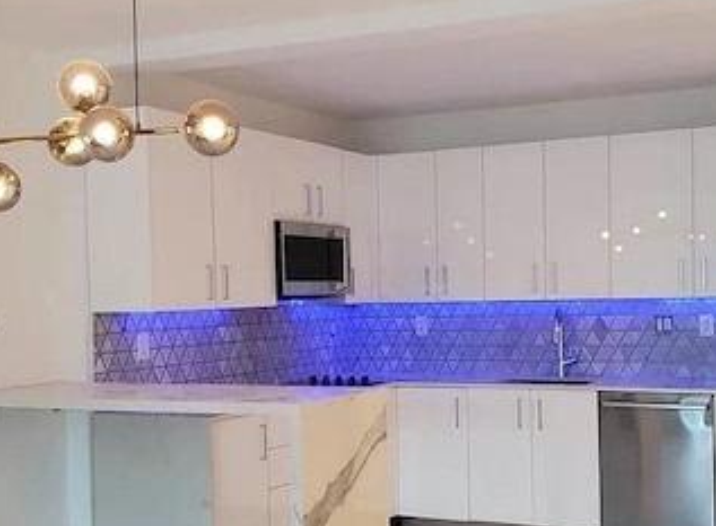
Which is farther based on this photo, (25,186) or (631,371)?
(631,371)

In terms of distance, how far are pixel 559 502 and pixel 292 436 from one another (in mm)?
2587

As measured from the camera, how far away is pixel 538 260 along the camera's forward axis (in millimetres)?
6058

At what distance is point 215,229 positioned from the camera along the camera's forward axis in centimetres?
520

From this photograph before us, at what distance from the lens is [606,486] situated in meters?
5.66

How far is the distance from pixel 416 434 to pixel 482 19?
2.91 metres

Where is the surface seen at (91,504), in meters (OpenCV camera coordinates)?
(-1.21, 1.10, 4.95)

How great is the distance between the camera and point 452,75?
5.55m

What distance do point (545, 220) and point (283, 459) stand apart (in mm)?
2020

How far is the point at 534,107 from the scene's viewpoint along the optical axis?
6.46m

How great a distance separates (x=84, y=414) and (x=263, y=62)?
5.78 feet

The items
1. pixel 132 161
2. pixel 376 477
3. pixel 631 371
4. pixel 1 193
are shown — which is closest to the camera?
pixel 1 193

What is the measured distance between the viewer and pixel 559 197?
237 inches

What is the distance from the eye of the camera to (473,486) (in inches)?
239

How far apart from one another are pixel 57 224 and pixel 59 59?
73 centimetres

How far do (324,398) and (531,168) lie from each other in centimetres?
270

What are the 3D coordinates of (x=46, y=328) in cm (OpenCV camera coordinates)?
(-135, 29, 480)

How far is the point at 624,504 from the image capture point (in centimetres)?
561

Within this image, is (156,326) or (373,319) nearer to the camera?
(156,326)

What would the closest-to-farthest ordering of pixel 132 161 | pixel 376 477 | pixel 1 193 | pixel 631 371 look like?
pixel 1 193
pixel 376 477
pixel 132 161
pixel 631 371

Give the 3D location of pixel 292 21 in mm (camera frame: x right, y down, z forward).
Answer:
(-255, -954, 4381)

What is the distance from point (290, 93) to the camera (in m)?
6.08

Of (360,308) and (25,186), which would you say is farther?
(360,308)
